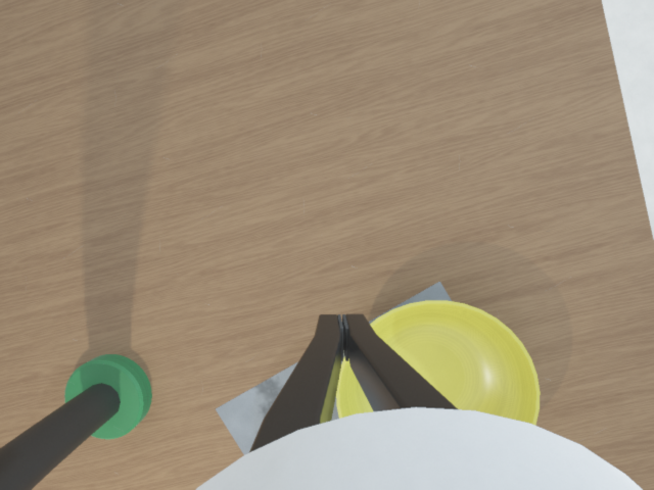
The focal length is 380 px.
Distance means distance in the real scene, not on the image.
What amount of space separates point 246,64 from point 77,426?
0.38 metres

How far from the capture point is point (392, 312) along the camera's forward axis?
0.35 metres

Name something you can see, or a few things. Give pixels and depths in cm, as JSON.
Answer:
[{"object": "bowl", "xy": [455, 360], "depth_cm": 39.1}]

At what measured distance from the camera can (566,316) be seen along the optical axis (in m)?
0.38

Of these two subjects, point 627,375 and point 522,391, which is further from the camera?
point 627,375

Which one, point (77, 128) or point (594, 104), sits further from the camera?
point (77, 128)

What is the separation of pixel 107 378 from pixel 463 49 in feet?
1.64

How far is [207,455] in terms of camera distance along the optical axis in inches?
16.75

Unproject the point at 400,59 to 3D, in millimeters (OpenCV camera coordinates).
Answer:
(73, -185, 375)

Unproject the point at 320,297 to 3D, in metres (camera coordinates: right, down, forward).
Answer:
(-0.007, 0.056, 0.401)

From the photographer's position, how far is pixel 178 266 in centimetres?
41.0

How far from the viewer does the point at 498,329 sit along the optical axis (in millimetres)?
351

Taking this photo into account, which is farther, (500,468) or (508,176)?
(508,176)

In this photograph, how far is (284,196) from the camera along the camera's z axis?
0.40 metres

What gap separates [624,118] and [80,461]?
69.0 centimetres

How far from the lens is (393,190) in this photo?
15.19 inches

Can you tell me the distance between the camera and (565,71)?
1.195ft

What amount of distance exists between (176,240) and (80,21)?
249mm
